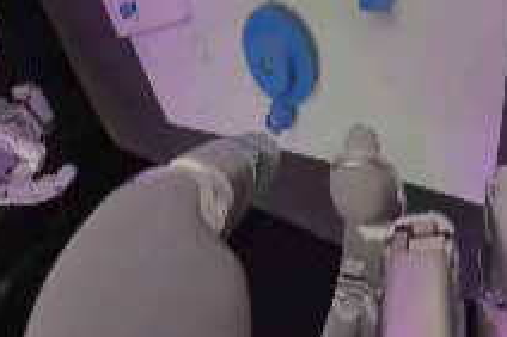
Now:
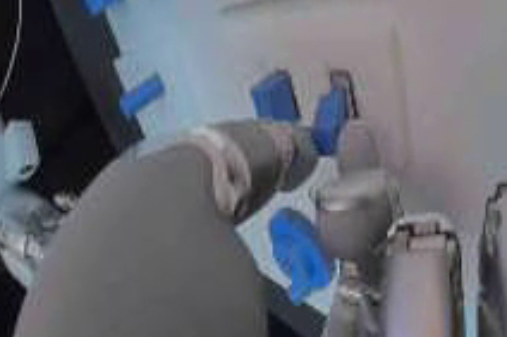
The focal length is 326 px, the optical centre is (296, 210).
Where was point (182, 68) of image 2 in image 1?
out of view
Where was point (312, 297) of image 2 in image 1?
[291, 139]
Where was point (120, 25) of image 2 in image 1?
out of view
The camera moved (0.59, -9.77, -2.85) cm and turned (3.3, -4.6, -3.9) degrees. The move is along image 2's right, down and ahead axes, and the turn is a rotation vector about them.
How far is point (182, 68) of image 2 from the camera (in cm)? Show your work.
Same point in image 1: out of view, so can't triangulate
Estimated depth ~ 22.8 cm
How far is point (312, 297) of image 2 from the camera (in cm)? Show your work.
Same point in image 1: (291, 139)
Lens distortion: too large to triangulate
Estimated depth ~ 30.3 cm
